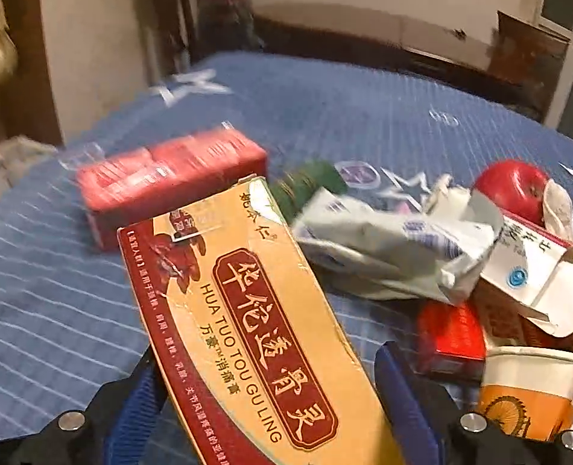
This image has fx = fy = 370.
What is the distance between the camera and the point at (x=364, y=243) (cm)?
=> Around 20.6 centimeters.
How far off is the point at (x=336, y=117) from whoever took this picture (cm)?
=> 43.1 centimeters.
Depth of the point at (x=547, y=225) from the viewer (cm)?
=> I'd say 21.7 centimeters.
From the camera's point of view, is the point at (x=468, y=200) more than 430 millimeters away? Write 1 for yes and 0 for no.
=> 0
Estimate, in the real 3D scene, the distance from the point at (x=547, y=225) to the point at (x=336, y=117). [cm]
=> Just about 28.1 centimeters.
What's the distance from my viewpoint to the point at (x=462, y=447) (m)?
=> 0.071 meters.
